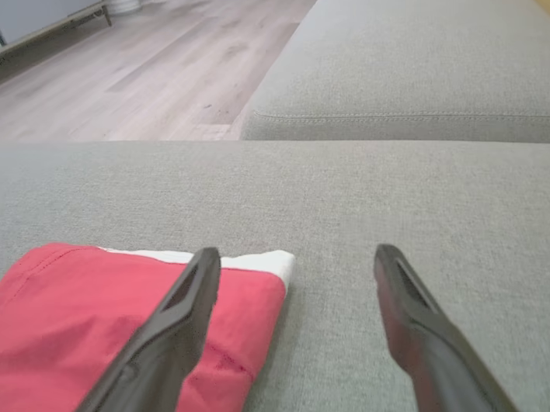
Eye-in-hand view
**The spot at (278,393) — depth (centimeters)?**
19.6 cm

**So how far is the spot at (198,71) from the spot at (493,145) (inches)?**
64.5 in

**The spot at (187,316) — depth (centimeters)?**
8.1 cm

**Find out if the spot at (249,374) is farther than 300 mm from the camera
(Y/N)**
N

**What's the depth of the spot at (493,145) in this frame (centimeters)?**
37.8 cm

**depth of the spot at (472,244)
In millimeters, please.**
256 mm

